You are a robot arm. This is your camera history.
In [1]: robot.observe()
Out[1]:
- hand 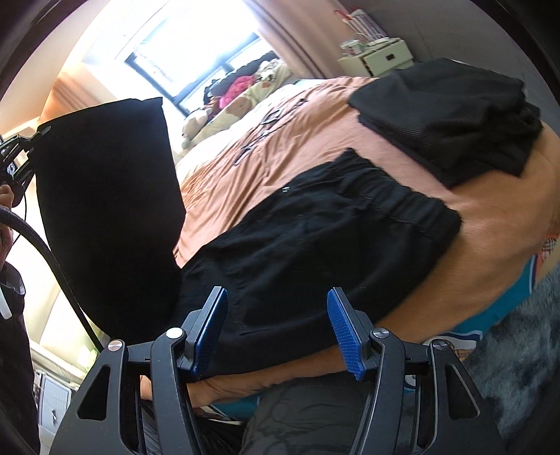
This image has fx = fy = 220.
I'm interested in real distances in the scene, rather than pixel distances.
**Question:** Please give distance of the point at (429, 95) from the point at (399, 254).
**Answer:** ~24.3 centimeters

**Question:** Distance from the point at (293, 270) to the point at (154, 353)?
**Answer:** ~17.0 centimeters

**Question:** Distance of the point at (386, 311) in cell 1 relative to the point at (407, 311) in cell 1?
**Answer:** ~2.7 centimeters

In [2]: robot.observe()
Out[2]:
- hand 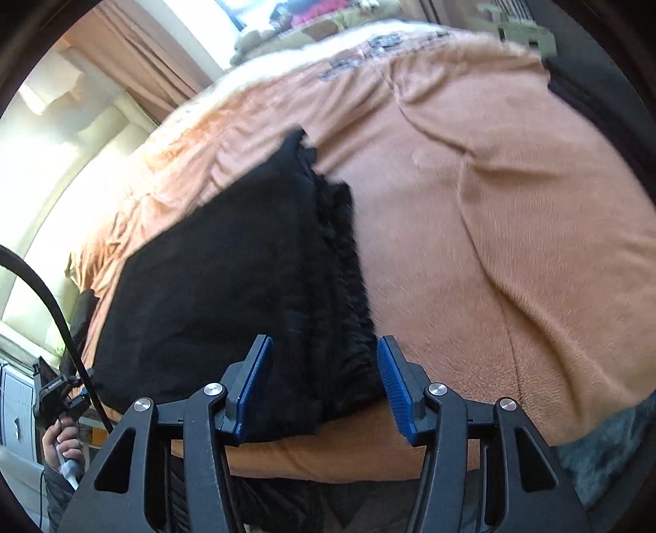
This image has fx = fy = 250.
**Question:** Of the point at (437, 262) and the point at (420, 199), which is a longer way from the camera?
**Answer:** The point at (420, 199)

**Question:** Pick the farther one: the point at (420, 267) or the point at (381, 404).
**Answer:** The point at (420, 267)

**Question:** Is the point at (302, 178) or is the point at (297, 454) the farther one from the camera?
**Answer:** The point at (302, 178)

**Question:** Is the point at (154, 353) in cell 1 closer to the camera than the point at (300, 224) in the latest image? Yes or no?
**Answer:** Yes

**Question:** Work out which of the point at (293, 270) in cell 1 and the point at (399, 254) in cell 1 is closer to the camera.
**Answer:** The point at (399, 254) in cell 1

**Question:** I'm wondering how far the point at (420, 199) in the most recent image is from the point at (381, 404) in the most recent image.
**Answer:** ~19.0 centimeters

